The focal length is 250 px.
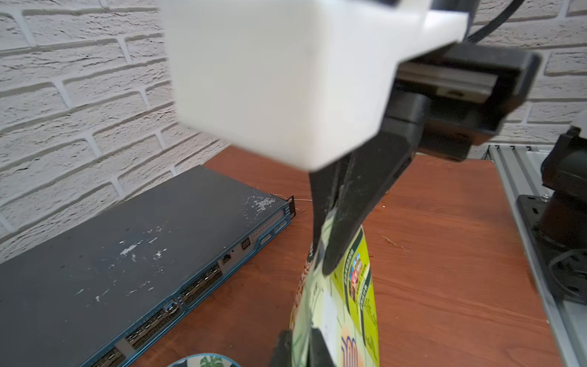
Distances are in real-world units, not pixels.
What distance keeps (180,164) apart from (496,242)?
2.289 feet

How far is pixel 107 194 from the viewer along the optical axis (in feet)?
1.766

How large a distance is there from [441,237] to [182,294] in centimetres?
37.7

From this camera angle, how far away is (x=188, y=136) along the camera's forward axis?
2.250 feet

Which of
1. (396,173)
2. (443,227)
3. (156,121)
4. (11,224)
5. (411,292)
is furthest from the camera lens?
(156,121)

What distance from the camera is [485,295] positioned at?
28.8 centimetres

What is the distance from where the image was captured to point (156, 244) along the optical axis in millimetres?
379

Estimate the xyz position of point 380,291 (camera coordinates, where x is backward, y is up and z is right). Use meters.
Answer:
(-0.311, -0.131, 0.114)

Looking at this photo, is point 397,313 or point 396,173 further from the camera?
point 397,313

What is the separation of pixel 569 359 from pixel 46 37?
803 mm

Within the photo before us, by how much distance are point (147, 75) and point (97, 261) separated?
0.393 meters

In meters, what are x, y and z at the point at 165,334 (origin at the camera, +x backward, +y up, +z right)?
(-0.302, -0.174, -0.157)

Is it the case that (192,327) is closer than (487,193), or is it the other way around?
(192,327)

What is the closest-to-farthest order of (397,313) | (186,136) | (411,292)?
(397,313) < (411,292) < (186,136)

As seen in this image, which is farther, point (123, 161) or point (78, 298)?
point (123, 161)

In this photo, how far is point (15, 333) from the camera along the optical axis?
0.287 meters

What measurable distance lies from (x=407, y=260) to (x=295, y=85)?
36.6 cm

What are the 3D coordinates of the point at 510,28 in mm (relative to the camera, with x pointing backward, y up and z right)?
(-479, 279, 420)

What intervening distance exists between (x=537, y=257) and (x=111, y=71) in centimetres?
77.9

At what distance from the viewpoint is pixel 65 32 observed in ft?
1.483

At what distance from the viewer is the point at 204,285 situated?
0.330m

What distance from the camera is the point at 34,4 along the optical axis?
1.368 feet

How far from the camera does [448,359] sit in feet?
0.780
